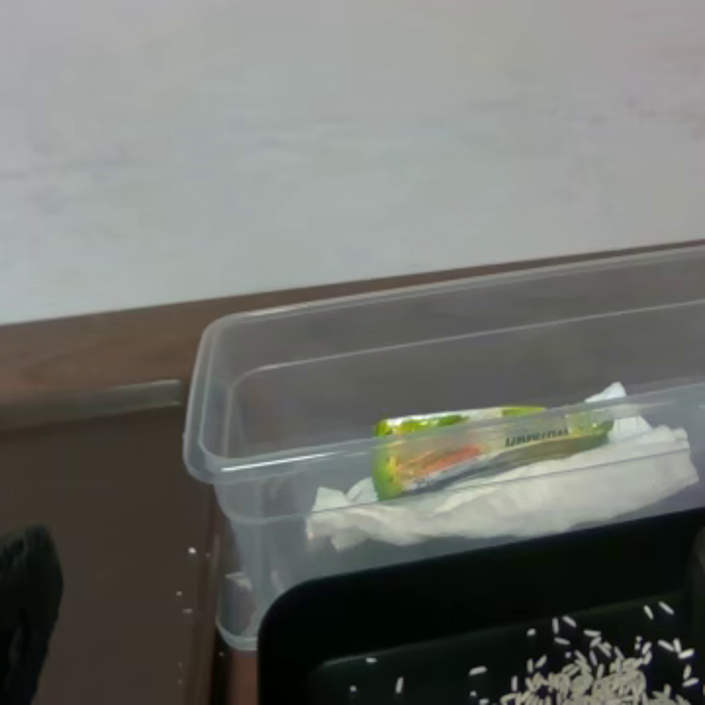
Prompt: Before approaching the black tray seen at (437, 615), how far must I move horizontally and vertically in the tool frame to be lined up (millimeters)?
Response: Right 30 mm and down 144 mm

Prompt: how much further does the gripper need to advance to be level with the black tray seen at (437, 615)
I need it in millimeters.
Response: 127 mm

